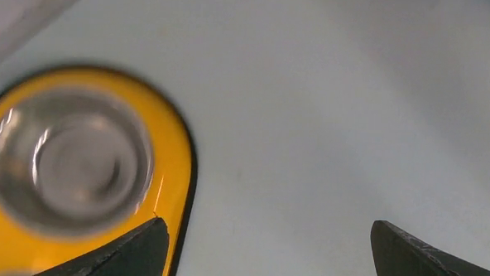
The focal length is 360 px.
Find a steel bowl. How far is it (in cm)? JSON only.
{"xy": [70, 167], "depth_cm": 34.8}
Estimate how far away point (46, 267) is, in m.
0.30
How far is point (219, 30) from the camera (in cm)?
38.9
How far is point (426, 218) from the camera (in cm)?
41.9
